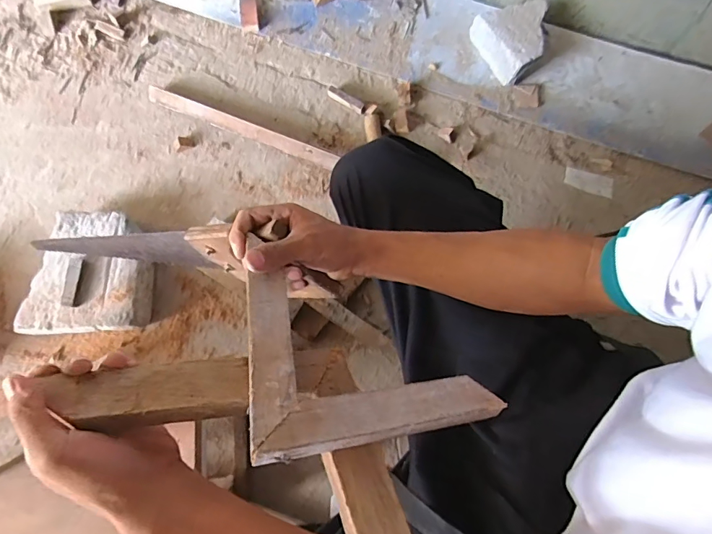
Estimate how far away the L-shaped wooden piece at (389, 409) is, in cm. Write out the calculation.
Edges: (248, 403), (505, 403)
Actual size: about 18.8 cm
Size in pixels = 505 - 248 = 257 px
Focal length: about 450 px
Distance = focal length * actual size / size in pixels = 450 * 18.8 / 257 = 32.9 cm
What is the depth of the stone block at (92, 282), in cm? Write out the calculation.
Edges: (15, 314), (152, 314)
Actual size: about 23.1 cm
Size in pixels = 152 - 15 = 137 px
Distance = focal length * actual size / size in pixels = 450 * 23.1 / 137 = 75.9 cm
